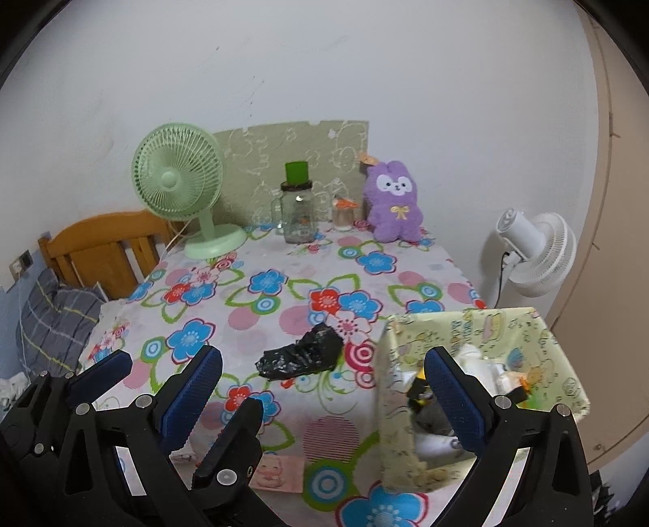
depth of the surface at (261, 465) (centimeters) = 19
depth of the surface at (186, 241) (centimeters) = 59
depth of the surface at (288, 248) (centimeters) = 56
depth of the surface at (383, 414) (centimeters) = 19
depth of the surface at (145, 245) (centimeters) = 68
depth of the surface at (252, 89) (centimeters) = 49
